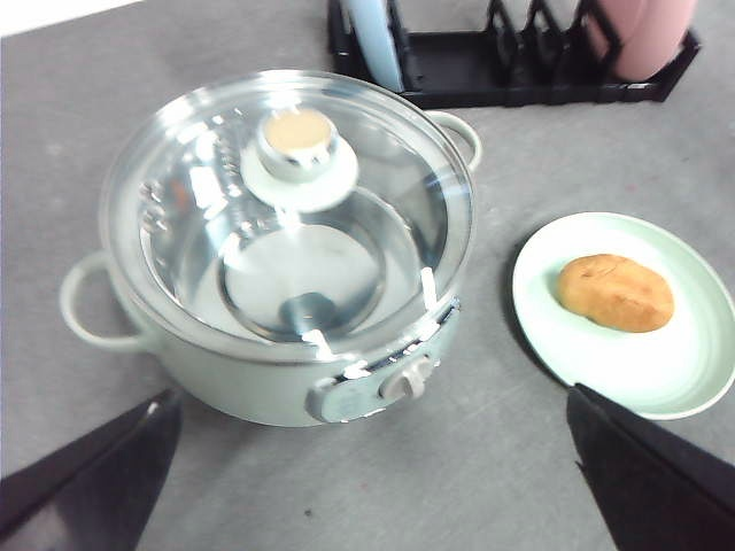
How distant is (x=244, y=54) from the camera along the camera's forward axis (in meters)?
0.63

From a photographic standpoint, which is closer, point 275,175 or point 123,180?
point 275,175

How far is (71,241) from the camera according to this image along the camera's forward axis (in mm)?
479

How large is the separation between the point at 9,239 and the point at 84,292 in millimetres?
94

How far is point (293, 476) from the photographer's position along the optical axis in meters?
0.39

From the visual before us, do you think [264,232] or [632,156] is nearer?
[264,232]

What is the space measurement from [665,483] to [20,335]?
1.594 feet

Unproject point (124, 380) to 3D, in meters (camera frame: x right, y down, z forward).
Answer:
(-0.204, 0.084, 0.416)

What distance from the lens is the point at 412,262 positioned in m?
0.45

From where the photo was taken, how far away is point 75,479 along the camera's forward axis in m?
0.09

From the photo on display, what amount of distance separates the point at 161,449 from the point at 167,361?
0.24 metres

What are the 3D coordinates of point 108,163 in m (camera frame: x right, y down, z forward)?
(-0.276, -0.112, 0.529)

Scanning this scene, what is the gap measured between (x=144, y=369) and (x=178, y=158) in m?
0.17

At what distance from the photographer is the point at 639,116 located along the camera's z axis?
636 millimetres

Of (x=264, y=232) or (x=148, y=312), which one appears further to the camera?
(x=264, y=232)

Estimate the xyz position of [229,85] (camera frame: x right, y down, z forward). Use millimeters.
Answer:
(-114, -140, 388)

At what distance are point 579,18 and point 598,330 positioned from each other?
398 mm

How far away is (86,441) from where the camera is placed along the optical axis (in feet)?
0.31

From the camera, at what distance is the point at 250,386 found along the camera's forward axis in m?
0.31

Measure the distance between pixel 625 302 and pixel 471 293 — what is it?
0.13 meters

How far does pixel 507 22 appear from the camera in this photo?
1.948 feet

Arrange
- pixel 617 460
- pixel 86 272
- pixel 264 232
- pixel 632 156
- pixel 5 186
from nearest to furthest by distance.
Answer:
pixel 617 460
pixel 86 272
pixel 264 232
pixel 5 186
pixel 632 156

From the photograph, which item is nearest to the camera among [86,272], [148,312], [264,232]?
[148,312]
